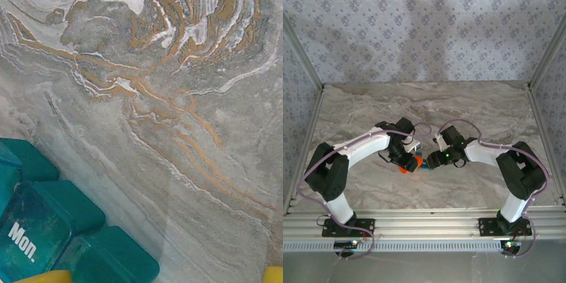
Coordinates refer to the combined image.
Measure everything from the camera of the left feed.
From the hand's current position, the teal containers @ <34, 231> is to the left.
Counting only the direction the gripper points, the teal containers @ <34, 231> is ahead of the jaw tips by 0.4 in.
